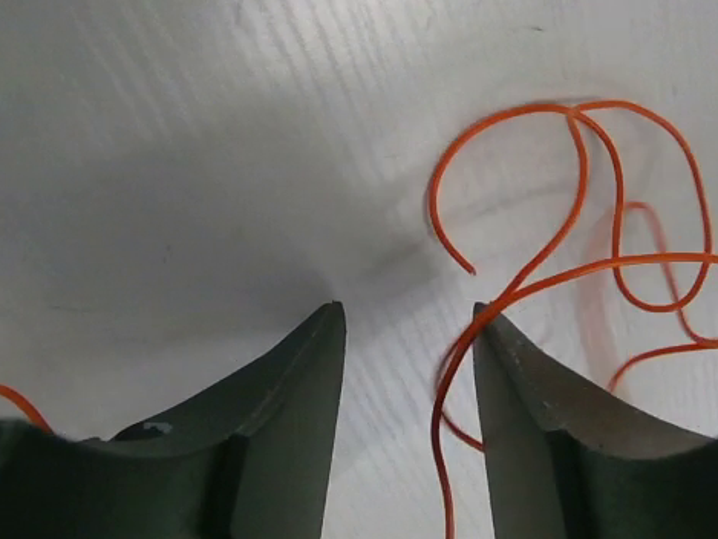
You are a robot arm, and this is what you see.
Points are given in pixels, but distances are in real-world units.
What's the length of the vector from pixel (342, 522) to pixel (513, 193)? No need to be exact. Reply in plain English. Just about 110 millimeters.
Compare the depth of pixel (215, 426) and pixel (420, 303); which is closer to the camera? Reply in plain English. Pixel (215, 426) is closer.
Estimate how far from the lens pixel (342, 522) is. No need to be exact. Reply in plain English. Somewhere near 184 millimeters.
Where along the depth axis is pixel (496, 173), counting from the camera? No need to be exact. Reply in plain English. Close to 154 millimeters.
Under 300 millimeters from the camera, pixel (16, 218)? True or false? True.
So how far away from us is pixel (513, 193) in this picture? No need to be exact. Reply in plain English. 158 millimeters.
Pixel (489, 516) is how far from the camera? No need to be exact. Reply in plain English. Looks like 204 millimeters.
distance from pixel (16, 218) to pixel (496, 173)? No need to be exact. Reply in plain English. About 110 millimeters apart.
